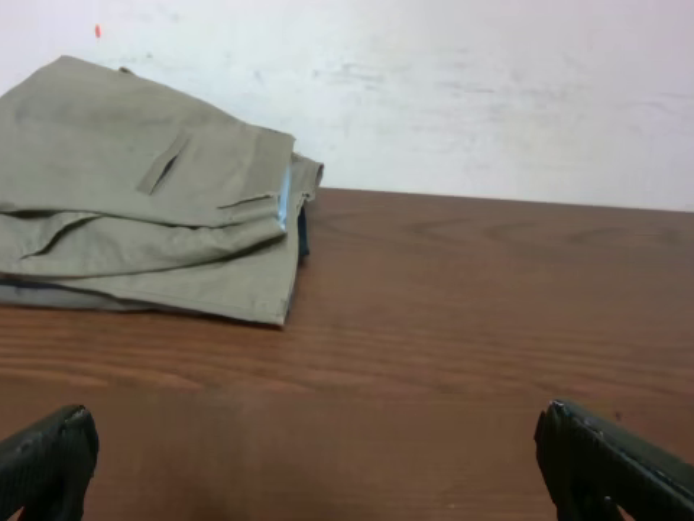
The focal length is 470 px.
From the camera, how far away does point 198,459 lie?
263 millimetres

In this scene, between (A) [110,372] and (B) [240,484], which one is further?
(A) [110,372]

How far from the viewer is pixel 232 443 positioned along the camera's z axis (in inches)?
10.85

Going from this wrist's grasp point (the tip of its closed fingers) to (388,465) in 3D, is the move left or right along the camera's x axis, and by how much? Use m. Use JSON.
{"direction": "right", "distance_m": 0.031}

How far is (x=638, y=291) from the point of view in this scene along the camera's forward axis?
0.489m

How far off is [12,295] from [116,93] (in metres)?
0.223

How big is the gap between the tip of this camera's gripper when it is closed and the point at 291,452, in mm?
200

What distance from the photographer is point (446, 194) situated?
2.080 ft

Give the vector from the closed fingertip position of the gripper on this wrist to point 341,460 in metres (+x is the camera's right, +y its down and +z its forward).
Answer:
(0.003, 0.084, 0.181)

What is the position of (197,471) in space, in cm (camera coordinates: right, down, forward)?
(-8.4, 11.8, 25.7)

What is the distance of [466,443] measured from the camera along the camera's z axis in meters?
0.299

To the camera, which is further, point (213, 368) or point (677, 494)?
point (213, 368)

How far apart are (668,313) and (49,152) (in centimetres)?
56.6

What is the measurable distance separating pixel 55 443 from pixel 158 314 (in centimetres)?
30.4

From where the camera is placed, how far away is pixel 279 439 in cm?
28.3

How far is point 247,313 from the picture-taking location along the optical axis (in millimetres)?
346

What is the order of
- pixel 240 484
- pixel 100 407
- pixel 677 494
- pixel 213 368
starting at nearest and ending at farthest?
pixel 677 494 → pixel 240 484 → pixel 100 407 → pixel 213 368

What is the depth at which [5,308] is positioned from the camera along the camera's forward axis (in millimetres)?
345

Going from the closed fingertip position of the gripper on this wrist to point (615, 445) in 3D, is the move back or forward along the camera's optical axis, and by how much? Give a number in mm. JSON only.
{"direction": "back", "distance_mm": 19}

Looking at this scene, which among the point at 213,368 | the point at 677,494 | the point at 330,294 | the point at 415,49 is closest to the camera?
the point at 677,494

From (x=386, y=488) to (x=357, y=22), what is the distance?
0.463m

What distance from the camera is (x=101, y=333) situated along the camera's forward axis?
0.339 metres

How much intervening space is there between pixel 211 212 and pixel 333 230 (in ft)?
0.583

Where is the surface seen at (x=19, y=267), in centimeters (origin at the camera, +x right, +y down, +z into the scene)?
(-23.2, 0.5, 31.7)

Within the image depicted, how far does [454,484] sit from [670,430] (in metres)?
0.170

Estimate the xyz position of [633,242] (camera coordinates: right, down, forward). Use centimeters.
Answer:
(34.6, -2.2, 58.6)

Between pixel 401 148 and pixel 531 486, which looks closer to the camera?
pixel 531 486
